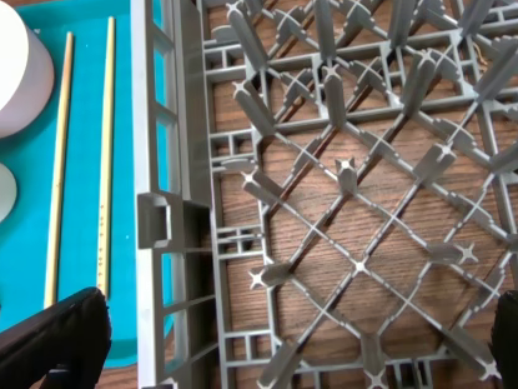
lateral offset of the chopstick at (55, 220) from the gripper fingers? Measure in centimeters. Roughly 19.8cm to the left for the chopstick at (55, 220).
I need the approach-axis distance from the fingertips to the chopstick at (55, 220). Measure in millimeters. Around 202mm to go.
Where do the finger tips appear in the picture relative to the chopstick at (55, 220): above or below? The finger tips appear below the chopstick at (55, 220) in the picture.
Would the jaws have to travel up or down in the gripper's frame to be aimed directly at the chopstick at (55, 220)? In the gripper's frame, the vertical direction toward the chopstick at (55, 220) is down.
